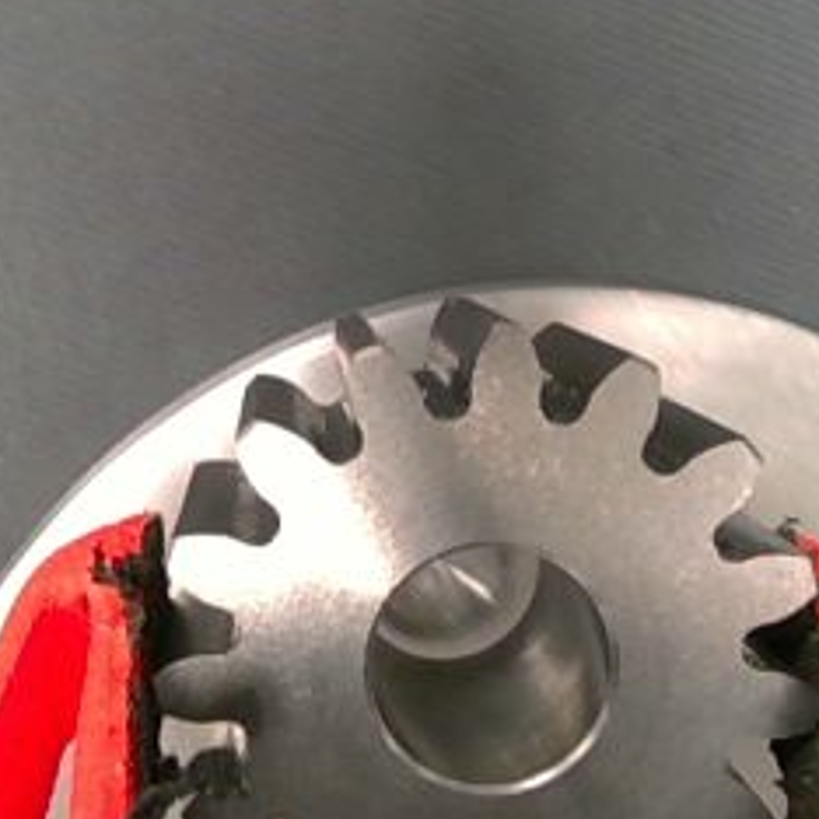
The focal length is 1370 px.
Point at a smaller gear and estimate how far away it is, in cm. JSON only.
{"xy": [477, 663], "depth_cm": 9.2}
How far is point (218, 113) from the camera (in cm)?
14.0
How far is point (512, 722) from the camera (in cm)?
8.8
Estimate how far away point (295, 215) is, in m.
0.14
